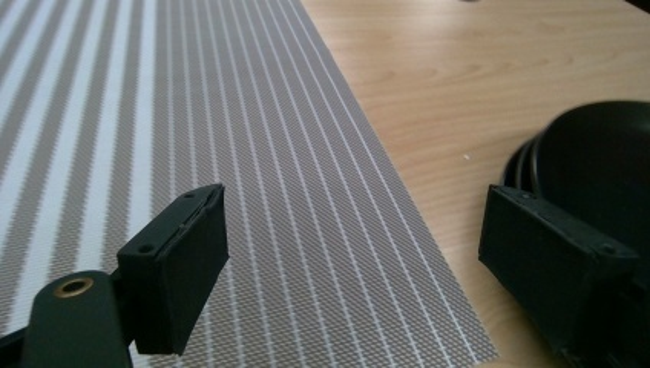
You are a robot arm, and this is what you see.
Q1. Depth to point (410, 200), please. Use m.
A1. Looks like 0.209 m.

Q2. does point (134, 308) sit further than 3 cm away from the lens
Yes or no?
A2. yes

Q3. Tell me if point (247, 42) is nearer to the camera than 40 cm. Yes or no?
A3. yes

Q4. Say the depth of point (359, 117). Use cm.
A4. Somewhere near 25.4 cm.

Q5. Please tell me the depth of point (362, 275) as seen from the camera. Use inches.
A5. Estimated at 6.9 in.

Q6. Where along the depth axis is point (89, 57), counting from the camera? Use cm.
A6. Its depth is about 26.6 cm.

